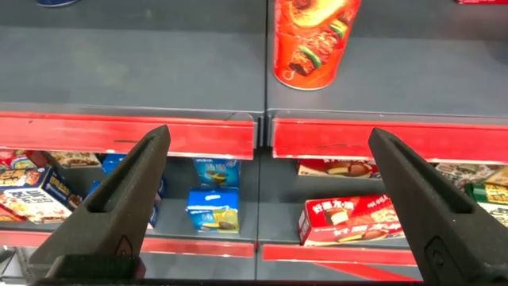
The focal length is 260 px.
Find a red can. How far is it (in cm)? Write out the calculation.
Position in the image: (313, 40)
Opposite edges: (275, 45), (346, 45)
Size in the image = 346 - 275 = 71 px
Physical size: about 6.5 cm
Depth = focal length * physical size / size in the image = 260 * 6.5 / 71 = 23.8 cm
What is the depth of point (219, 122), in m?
0.24
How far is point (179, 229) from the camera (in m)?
0.58
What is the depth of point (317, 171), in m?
0.64
